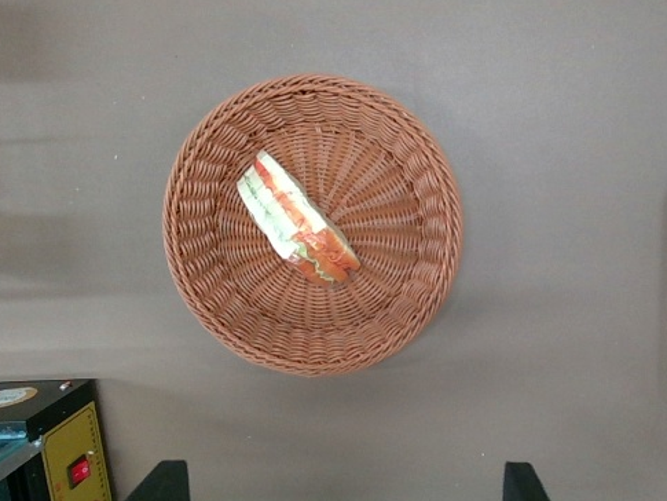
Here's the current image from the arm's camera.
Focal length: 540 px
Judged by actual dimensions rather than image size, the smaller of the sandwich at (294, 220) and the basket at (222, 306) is the sandwich.
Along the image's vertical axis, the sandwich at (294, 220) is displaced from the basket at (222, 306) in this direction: up.
